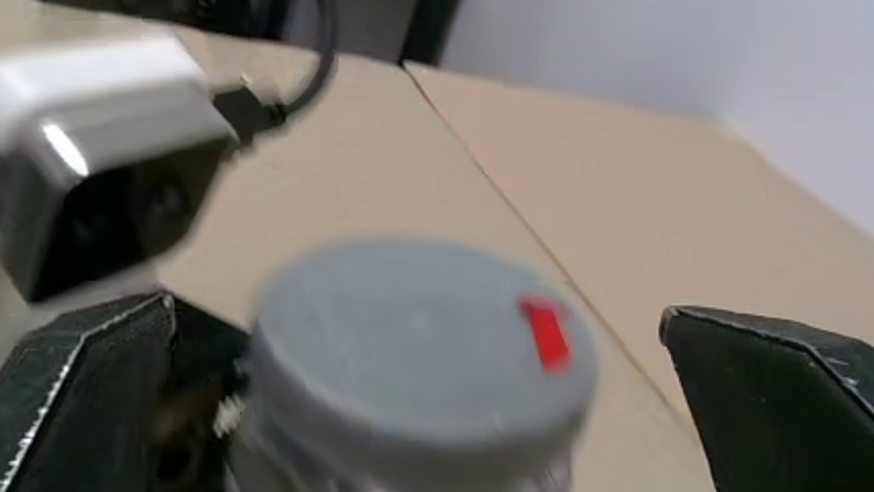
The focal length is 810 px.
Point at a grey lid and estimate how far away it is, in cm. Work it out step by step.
Position in the image: (396, 361)
Edge pixels: (251, 358), (593, 358)
Apparent span = 593 − 251 = 342 px
Actual span ≈ 4.7 cm
Distance from the camera = focal length × actual span / apparent span = 810 × 4.7 / 342 = 11.1 cm
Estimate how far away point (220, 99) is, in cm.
16.7
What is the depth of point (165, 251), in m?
0.175
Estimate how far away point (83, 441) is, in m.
0.072
